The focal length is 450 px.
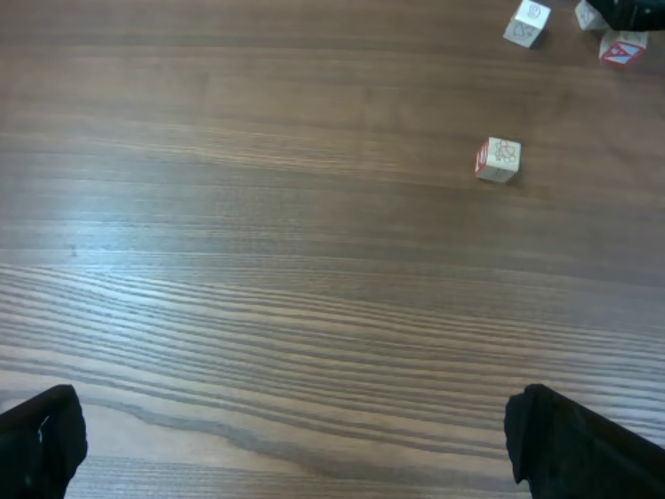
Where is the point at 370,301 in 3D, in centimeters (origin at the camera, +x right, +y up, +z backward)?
(3.3, -4.7, -40.8)

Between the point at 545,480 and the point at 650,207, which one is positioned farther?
the point at 650,207

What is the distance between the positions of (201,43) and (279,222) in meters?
0.22

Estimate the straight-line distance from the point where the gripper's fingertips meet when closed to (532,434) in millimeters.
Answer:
48

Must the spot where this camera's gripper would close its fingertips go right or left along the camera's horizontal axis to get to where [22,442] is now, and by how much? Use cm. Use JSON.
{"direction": "left", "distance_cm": 4.5}

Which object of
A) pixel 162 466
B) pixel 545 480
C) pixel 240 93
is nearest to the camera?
pixel 545 480

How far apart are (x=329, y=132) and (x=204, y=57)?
0.511ft

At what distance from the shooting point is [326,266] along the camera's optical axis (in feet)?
1.35

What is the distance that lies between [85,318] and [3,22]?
1.115 feet

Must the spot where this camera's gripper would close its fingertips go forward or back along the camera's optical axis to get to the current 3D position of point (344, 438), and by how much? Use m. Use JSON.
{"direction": "forward", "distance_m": 0.280}

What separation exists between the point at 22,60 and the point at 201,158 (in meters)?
0.22

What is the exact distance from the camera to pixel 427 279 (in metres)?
0.42

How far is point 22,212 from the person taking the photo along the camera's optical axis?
1.317 ft

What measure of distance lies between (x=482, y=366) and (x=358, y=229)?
16.4 centimetres

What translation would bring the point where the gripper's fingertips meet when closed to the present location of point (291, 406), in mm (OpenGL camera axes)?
(-28, -99, -283)

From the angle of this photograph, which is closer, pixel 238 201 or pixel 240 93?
pixel 238 201

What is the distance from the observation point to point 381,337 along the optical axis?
40.0 centimetres

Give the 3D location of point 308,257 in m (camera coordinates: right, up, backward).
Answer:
(-0.023, -0.007, -0.413)

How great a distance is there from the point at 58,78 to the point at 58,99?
0.03 meters

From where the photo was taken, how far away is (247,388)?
1.240ft

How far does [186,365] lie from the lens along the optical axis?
0.38 meters

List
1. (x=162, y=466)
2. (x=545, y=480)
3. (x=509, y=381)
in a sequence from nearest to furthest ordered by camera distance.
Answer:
(x=545, y=480), (x=162, y=466), (x=509, y=381)

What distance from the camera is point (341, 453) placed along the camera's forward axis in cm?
37.1

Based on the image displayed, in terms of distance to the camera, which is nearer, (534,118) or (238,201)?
(238,201)

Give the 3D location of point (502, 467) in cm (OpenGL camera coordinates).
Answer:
(14.0, -18.1, -38.0)

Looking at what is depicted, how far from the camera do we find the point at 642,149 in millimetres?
476

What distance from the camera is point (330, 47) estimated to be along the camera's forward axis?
0.48 m
